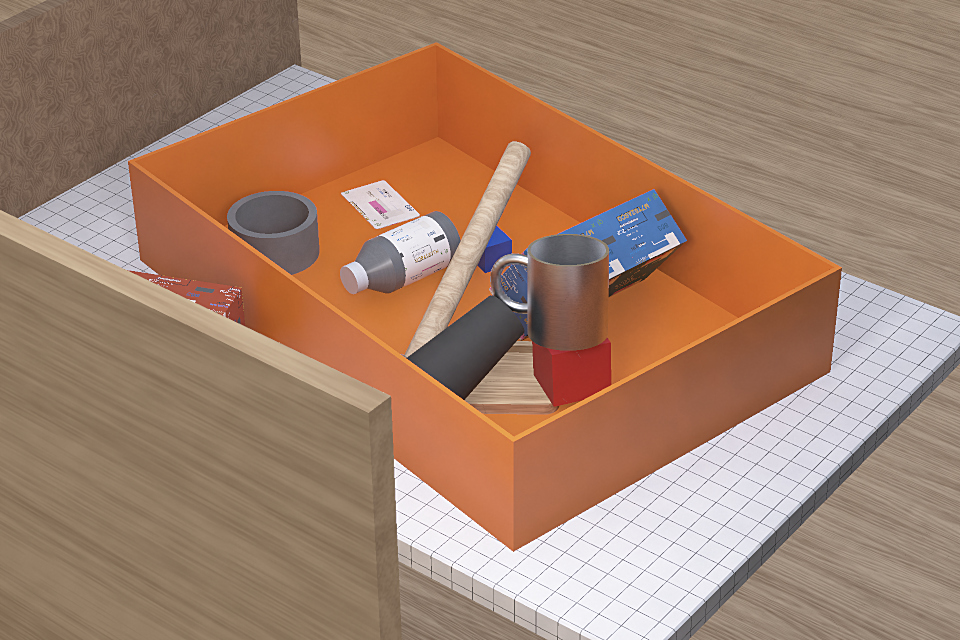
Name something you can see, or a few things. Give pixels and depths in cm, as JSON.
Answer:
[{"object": "mug", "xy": [562, 290], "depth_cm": 180.5}, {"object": "bottle", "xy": [403, 255], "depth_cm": 202.1}]

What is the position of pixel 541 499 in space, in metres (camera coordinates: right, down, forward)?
(0.052, 0.153, 1.723)

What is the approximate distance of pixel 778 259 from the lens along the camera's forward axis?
192.8 cm

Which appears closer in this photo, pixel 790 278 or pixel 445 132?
pixel 790 278

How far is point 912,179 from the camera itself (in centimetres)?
403.2

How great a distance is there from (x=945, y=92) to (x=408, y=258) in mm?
2573

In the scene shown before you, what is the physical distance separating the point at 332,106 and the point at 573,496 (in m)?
0.63

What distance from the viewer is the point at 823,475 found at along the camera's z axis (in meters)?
1.81

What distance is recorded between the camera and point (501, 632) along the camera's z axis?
298.3 cm

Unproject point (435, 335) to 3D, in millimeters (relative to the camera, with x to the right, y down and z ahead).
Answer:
(-42, 15, 1904)

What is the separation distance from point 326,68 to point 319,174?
226.8 cm

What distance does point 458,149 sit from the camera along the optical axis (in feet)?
7.50

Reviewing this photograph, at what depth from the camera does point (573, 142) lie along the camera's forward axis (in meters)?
2.11

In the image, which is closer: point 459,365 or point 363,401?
point 363,401

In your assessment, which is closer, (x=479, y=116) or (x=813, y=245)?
(x=479, y=116)

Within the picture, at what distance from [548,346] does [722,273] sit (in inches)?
10.02

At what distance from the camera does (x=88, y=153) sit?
2234mm

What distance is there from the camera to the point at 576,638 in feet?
5.43
